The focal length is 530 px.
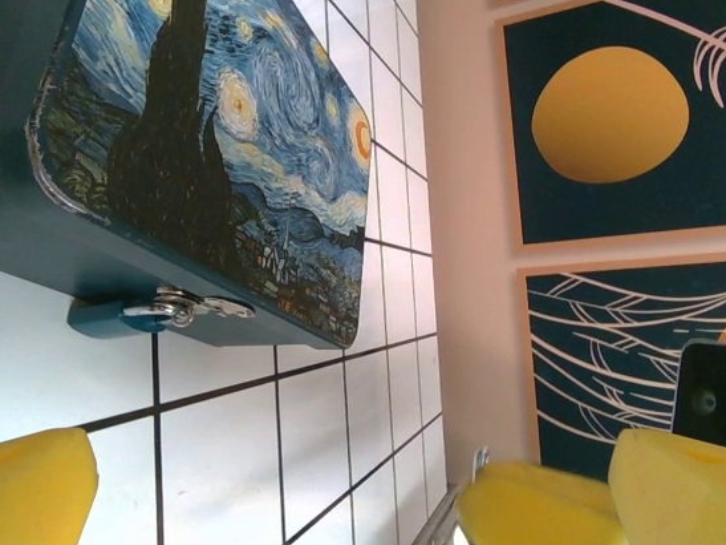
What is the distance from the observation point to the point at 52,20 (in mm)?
114

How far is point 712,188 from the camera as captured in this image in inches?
24.75

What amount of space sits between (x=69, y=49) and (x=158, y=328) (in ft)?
0.36

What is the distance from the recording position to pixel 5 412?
16.6cm

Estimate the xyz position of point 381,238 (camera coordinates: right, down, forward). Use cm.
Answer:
(1.8, -3.3, 51.3)

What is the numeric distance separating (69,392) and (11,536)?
13.0cm

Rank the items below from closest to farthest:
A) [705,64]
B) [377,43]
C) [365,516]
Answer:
[365,516] < [377,43] < [705,64]

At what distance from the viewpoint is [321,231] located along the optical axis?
0.22 m

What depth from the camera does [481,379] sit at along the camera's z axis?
0.71m

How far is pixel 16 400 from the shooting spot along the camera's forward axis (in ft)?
0.56

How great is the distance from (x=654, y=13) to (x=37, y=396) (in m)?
0.77

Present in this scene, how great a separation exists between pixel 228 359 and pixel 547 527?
18.9 centimetres

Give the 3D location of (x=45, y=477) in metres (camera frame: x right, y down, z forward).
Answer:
(-0.049, 0.032, 0.080)

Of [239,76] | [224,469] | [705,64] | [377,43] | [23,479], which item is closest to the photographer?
[23,479]

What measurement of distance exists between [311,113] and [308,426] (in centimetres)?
21.6

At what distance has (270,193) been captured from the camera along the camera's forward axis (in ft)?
0.61

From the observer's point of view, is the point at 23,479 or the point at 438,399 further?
the point at 438,399

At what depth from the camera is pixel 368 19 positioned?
0.53m

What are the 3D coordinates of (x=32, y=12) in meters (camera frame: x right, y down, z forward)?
(-0.078, -0.061, 0.119)

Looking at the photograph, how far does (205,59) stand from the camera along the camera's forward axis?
0.515 ft

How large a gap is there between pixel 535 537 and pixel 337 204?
6.15 inches

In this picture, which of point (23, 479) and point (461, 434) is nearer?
point (23, 479)

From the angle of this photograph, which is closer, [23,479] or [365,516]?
[23,479]
